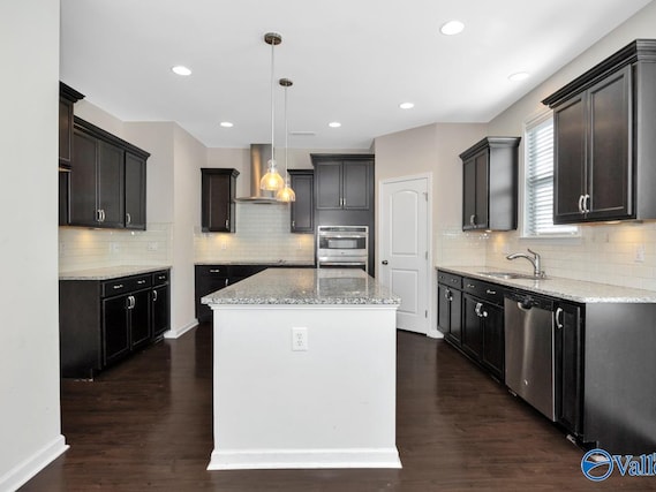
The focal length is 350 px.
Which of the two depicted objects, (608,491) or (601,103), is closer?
(608,491)

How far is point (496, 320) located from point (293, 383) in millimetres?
1970

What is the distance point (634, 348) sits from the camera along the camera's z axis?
195cm

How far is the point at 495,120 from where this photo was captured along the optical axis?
428 centimetres

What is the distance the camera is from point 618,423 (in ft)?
6.41

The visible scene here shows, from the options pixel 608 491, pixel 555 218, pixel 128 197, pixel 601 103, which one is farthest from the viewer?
pixel 128 197

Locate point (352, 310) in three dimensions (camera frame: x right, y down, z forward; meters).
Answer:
(0.13, 0.36, 1.92)

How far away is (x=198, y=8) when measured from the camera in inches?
90.1

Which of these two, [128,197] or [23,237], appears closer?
[23,237]

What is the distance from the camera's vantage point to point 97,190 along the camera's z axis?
11.7 feet

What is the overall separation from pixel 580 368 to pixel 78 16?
3.86 m

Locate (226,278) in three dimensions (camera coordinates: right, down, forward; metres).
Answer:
(-1.49, 0.47, 5.13)

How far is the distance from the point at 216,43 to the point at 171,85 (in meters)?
1.02

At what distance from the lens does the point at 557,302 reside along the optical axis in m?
2.17

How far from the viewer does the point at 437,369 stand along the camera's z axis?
3.35 metres

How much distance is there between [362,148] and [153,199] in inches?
126

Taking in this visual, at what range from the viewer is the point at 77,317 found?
315cm

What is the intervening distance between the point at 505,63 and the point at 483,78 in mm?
286

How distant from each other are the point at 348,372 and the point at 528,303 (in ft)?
4.75

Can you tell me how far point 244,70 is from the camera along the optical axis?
10.2ft

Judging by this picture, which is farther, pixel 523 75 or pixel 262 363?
pixel 523 75

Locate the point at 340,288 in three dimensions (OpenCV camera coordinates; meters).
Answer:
(0.08, 0.27, 2.22)

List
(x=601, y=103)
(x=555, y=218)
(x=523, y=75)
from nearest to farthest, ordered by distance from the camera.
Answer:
(x=601, y=103)
(x=555, y=218)
(x=523, y=75)
